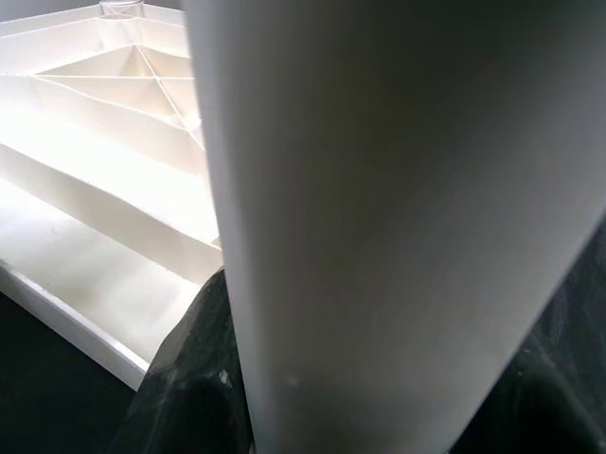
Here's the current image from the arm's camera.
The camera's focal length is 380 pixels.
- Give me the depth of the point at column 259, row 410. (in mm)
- 62mm
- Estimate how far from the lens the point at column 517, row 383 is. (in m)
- 0.057m
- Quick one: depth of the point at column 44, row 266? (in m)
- 0.179m
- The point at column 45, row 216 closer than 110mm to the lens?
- no
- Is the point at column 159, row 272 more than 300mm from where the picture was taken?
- no
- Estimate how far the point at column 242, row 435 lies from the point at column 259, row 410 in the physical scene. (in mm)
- 5mm
